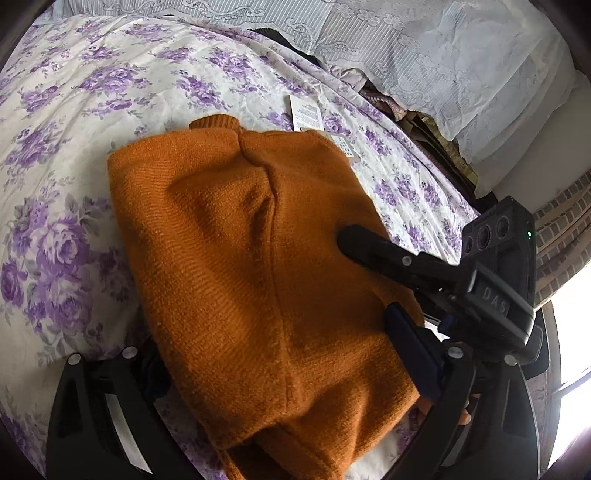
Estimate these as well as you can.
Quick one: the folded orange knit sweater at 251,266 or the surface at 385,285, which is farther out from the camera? The surface at 385,285 is farther.
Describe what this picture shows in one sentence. Black grippers are around a folded rust-orange knit garment lying on white fabric with a purple floral print.
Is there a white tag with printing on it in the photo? Yes, a white printed tag is visible.
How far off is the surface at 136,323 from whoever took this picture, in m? Approximately 0.075 metres.
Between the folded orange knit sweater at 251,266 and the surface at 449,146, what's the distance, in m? Around 0.729 metres.
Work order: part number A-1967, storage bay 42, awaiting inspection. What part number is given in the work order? Part number A-1967
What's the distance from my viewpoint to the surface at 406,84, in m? 0.393 metres.
